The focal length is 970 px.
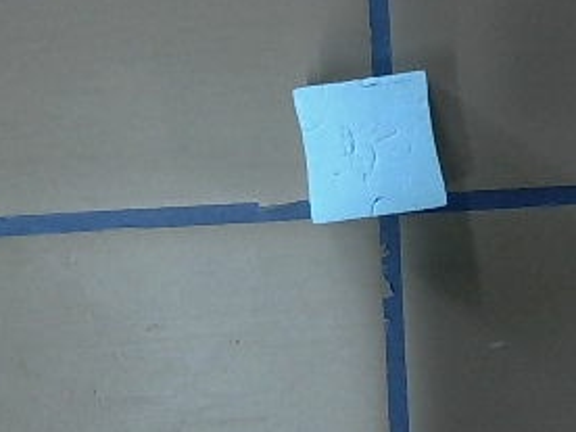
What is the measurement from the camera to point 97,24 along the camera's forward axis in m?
0.479

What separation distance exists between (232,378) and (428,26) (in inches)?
7.95

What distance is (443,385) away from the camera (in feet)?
1.607

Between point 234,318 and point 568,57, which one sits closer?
point 568,57

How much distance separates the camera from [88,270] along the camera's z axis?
498mm

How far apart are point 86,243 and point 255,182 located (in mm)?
89

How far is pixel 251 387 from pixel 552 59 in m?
0.222

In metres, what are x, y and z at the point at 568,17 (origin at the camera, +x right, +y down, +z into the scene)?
(0.137, -0.097, 0.457)

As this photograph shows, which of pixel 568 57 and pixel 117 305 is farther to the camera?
pixel 117 305

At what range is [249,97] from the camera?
0.478 metres

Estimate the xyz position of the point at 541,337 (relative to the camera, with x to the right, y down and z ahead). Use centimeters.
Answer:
(12.8, 6.1, 48.2)

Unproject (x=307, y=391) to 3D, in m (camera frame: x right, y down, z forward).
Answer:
(0.011, 0.088, 0.497)

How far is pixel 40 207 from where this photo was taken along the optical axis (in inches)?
19.49

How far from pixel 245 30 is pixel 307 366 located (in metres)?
0.170

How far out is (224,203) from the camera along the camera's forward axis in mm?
486

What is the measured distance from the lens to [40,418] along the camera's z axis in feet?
1.677

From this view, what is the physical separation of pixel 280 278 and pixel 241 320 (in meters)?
0.029

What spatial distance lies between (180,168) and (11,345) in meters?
0.123

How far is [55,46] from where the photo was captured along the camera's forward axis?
0.483 metres

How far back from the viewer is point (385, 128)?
1.363 ft
